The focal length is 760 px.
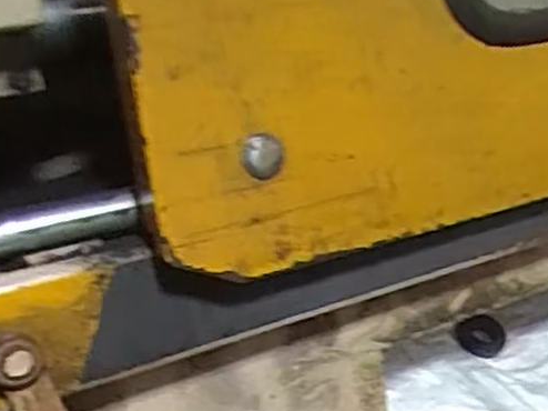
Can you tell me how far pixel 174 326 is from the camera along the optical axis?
0.569m

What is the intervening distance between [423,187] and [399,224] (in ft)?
0.108

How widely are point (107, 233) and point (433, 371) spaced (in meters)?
0.585

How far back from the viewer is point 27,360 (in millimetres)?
456

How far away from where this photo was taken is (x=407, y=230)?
1.887ft

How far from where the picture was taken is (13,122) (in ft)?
2.466

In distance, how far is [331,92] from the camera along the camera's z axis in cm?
53.8

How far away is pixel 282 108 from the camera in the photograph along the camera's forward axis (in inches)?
20.67

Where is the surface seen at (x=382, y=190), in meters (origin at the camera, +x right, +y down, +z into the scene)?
(0.078, -0.011, 0.549)

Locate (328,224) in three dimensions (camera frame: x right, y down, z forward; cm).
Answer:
(3.9, 1.4, 54.0)

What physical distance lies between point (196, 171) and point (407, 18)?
20.6cm

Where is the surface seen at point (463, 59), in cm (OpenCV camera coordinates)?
(14.4, -11.1, 58.1)

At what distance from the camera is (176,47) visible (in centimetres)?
48.2

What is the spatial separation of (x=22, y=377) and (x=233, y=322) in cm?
16.2

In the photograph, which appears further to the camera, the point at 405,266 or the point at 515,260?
the point at 515,260

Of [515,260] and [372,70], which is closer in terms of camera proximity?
[372,70]

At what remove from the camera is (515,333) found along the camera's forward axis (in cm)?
113.3

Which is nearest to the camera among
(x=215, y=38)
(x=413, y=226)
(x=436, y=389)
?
(x=215, y=38)

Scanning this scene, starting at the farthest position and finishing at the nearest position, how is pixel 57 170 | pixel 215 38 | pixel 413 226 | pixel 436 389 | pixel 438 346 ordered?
pixel 438 346
pixel 436 389
pixel 57 170
pixel 413 226
pixel 215 38

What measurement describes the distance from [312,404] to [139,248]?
0.244 metres

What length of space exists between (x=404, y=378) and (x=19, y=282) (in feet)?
2.028

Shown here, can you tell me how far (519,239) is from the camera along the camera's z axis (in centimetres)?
67.6

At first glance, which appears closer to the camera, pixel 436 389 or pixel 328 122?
pixel 328 122
